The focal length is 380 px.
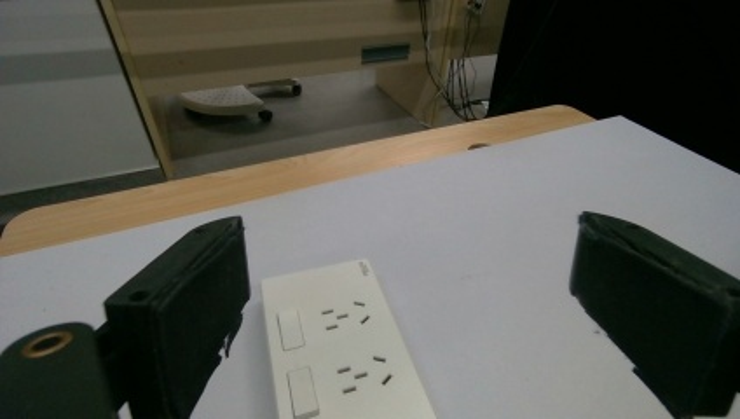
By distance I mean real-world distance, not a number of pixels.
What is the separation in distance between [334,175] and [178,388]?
16.10 inches

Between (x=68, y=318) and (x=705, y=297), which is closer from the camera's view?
(x=705, y=297)

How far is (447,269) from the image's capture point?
332mm

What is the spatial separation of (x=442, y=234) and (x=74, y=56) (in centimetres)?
125.8

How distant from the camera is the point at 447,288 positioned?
31.6 cm

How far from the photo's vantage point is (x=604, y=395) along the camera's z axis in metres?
0.252

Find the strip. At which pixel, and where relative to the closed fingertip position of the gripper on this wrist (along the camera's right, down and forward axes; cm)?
(344, 348), offset (-2.6, 8.2, 13.0)

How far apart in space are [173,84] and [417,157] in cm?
110.4

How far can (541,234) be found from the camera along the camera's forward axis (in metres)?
0.373

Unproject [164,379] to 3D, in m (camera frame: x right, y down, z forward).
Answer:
(-0.034, 0.028, 0.061)

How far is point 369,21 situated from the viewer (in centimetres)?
139.7

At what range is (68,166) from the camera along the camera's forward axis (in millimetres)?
1256

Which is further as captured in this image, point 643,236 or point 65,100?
point 65,100

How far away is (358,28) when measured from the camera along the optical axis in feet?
4.602

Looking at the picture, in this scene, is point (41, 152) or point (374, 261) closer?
point (374, 261)

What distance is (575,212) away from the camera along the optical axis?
40.3 cm

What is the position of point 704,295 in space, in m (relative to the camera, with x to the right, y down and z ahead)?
(0.055, 0.014, 0.062)

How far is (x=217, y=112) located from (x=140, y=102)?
0.506 meters
